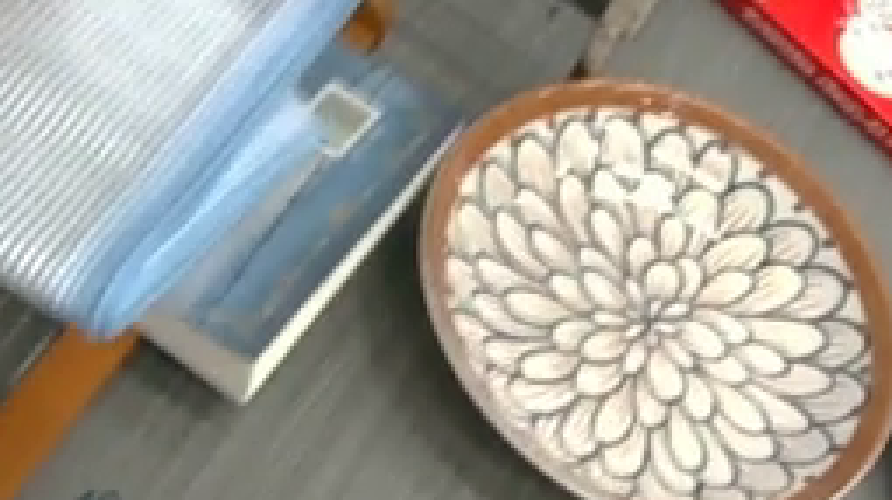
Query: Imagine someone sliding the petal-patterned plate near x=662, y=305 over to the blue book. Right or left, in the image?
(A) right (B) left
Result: B
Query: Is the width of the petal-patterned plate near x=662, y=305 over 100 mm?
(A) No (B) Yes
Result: B
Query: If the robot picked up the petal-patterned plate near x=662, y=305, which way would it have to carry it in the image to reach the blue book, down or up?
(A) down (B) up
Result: B
